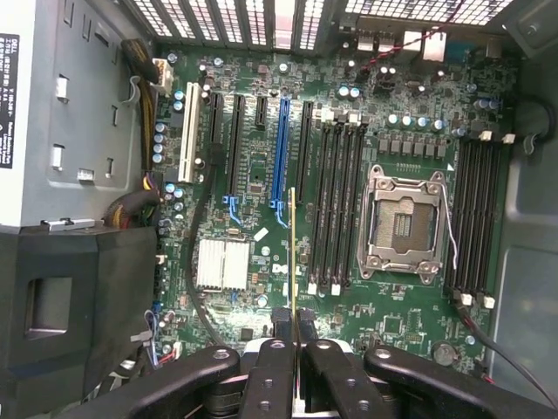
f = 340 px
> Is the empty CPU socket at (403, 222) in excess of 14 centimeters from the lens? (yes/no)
Yes
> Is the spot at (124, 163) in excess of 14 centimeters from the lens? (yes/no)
Yes
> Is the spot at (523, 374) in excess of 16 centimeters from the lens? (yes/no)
Yes
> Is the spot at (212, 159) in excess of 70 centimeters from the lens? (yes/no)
No
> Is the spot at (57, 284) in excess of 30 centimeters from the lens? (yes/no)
No
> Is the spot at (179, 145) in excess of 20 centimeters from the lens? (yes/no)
Yes
